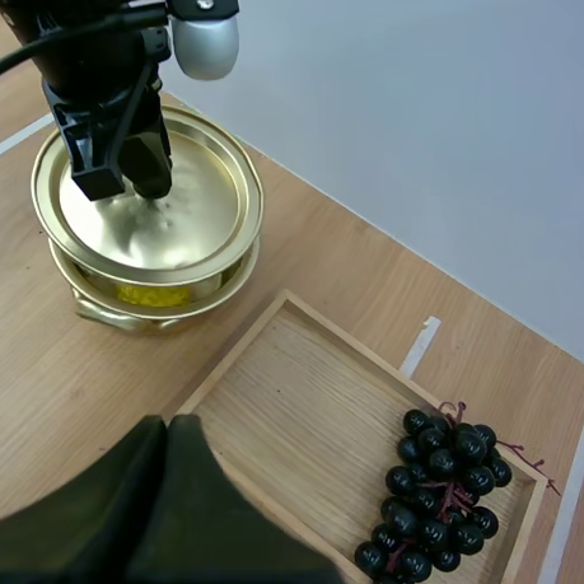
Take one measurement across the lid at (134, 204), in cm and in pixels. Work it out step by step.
True span ≈ 16.2 cm
Edge pixels: (44, 227), (255, 175)
Span in pixels = sqrt((255 - 44)^2 + (227 - 175)^2) = 217 px
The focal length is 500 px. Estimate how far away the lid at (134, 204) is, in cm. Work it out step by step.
Distance from the camera = focal length * true span / span in pixels = 500 * 16.2 / 217 = 37.3 cm
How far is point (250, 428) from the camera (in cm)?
38.6
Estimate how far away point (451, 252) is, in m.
0.486
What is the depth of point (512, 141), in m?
0.377
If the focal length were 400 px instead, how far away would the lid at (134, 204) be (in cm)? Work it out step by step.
Distance from the camera = focal length * true span / span in pixels = 400 * 16.2 / 217 = 29.9 cm
